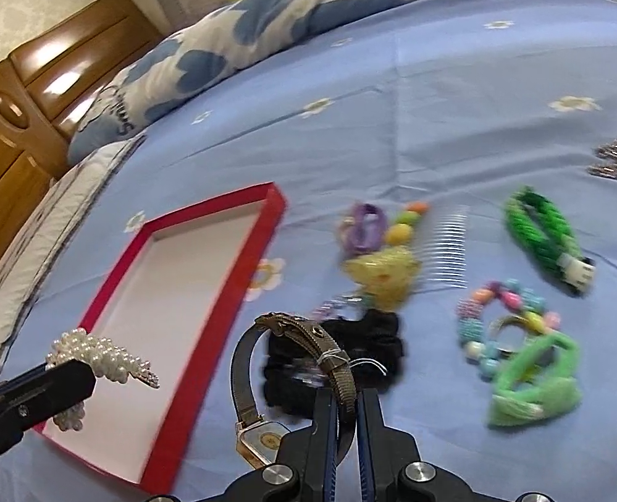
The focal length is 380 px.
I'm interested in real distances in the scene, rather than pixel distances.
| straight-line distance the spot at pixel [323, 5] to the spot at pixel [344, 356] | 0.880m. |
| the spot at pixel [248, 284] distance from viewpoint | 0.304m. |
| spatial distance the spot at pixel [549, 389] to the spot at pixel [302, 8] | 0.916m. |
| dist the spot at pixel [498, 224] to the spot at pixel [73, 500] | 0.400m. |
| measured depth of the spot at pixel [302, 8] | 0.776m. |
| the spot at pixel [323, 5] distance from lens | 0.755m. |
